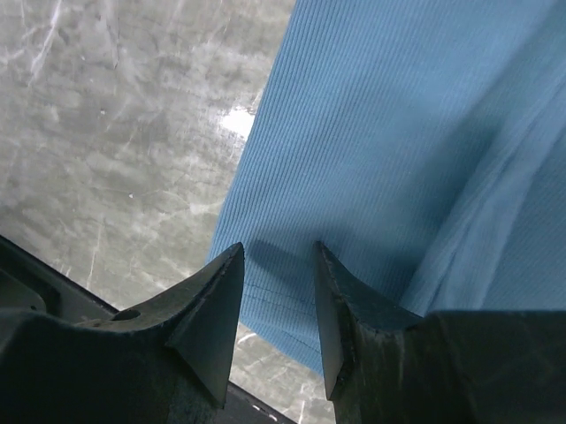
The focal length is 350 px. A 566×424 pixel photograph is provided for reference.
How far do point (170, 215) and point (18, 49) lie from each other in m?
0.120

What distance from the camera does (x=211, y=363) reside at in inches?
3.68

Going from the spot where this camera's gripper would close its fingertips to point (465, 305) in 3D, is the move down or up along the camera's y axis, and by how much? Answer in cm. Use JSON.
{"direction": "down", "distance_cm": 1.8}

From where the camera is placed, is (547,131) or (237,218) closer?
(547,131)

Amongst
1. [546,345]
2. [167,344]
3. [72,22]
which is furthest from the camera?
[72,22]

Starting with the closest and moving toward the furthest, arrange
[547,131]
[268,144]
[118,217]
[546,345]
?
[546,345]
[547,131]
[268,144]
[118,217]

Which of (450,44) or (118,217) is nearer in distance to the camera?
(450,44)

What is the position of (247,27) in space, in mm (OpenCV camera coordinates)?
(-17, -73, 137)

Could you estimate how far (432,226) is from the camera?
133 millimetres

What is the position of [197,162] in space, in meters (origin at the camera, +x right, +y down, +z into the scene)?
(-0.043, -0.022, 0.164)

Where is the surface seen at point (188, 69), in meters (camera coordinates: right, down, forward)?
(-0.044, -0.062, 0.151)

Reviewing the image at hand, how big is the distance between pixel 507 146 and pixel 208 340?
0.113m

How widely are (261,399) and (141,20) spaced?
0.203 meters

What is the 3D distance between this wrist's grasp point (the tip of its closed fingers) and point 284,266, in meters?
0.011

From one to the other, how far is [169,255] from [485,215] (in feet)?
0.498

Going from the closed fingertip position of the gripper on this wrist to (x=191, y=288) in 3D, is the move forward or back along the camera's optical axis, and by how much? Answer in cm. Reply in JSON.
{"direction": "back", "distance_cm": 5.4}

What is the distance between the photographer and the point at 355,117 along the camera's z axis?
13.1 cm

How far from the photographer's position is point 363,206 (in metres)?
0.139

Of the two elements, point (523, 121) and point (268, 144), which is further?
point (268, 144)

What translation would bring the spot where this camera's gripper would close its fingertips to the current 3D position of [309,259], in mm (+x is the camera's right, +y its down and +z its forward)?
(14, 3, 4)

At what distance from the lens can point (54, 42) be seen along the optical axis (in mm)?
172

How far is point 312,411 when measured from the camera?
186 millimetres

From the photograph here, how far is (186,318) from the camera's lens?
7.5 centimetres

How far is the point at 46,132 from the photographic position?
193 mm

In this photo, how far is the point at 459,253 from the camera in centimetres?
13.0

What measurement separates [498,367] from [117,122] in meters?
0.187

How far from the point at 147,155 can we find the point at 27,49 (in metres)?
0.086
